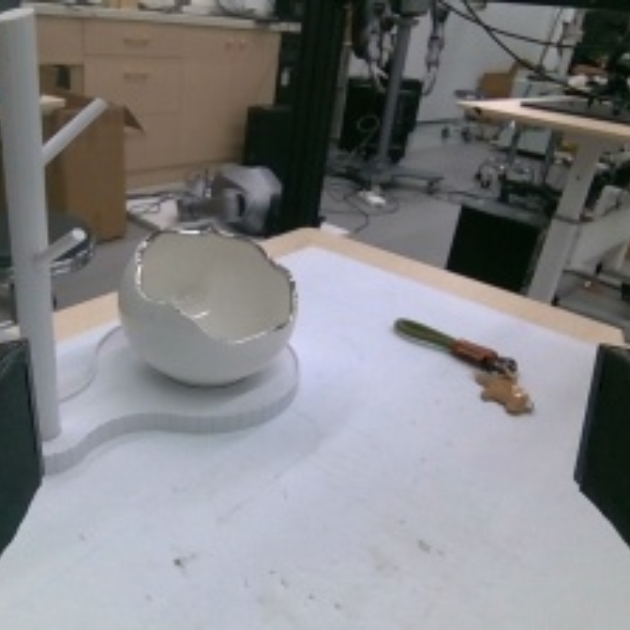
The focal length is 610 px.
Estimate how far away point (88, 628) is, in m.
0.301
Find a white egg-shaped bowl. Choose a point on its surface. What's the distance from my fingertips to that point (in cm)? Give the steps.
Where the fingertips would meet: pixel (299, 378), depth ≈ 11.4 cm
White egg-shaped bowl: pixel (209, 293), depth ≈ 50.7 cm
Ahead = object depth − fingertip depth = 50.7 − 11.4 = 39.3 cm
Right of the fingertips ≈ -4.2 cm
Down from the fingertips ≈ -4.4 cm
Total distance = √(ahead² + right² + down²) = √(39.3² + (-4.2)² + (-4.4)²) = 39.8 cm
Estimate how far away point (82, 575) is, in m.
0.327
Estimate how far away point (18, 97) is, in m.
0.302
